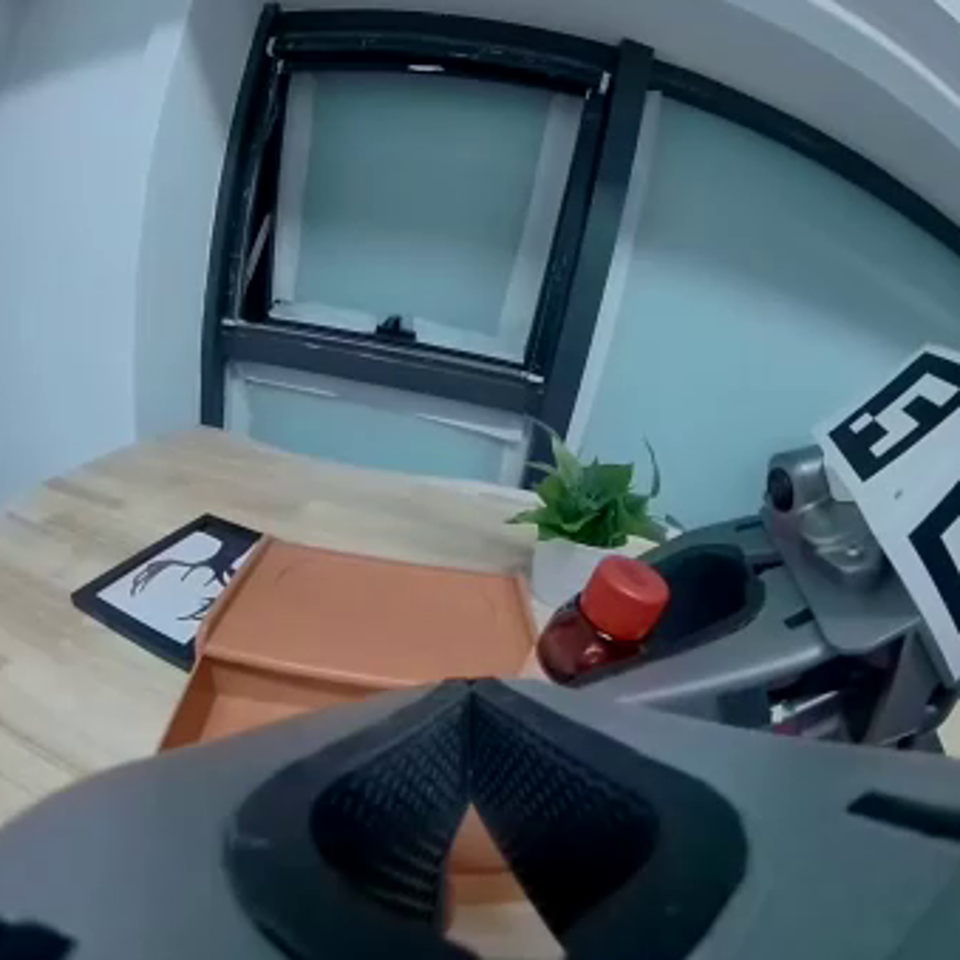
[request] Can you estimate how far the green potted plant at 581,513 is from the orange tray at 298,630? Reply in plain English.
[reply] Roughly 11.8 inches.
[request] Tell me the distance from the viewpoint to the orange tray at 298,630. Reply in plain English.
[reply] 11.3 inches from the camera.
